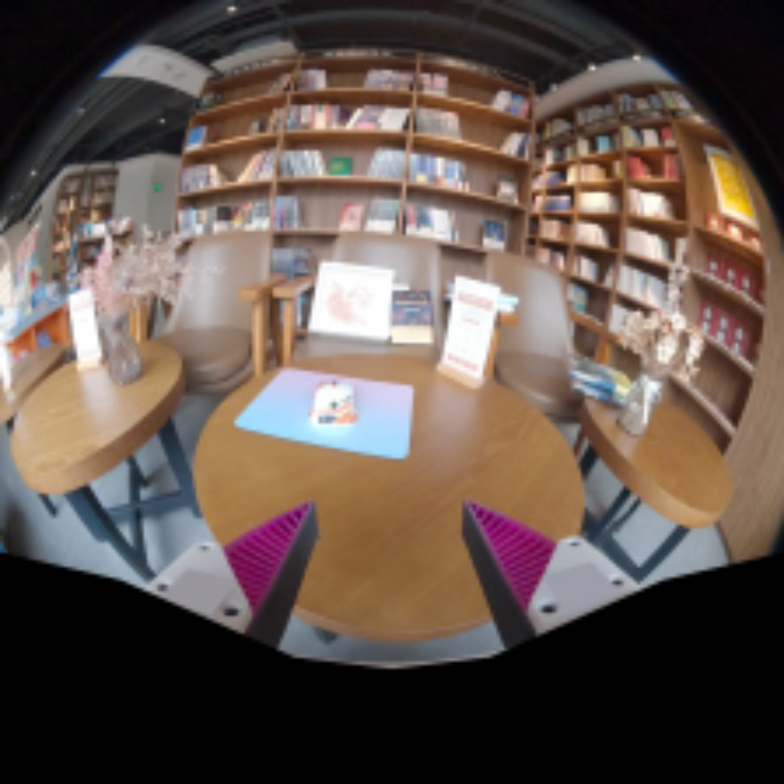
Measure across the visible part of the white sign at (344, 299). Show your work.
Physical size ≈ 27.4 cm
Opposite edges: (316, 296), (389, 304)
Apparent size = √((389 - 316)² + (304 - 296)²) = 73 px
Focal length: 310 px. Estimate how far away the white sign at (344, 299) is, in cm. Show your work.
Distance = focal length × physical size / apparent size = 310 × 27.4 / 73 = 116.4 cm
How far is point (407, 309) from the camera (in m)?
1.096
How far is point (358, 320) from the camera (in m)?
1.088
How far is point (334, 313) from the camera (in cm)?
107.8
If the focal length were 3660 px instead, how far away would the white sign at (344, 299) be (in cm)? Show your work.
Distance = focal length × physical size / apparent size = 3660 × 27.4 / 73 = 1373.8 cm
